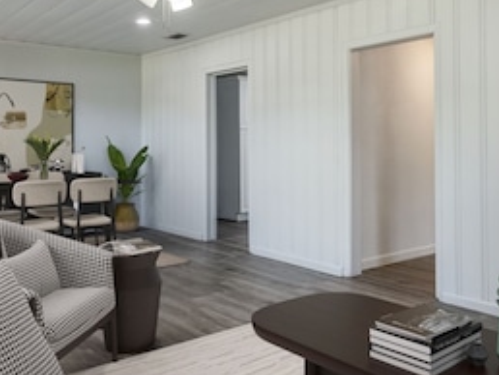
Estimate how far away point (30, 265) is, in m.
2.395
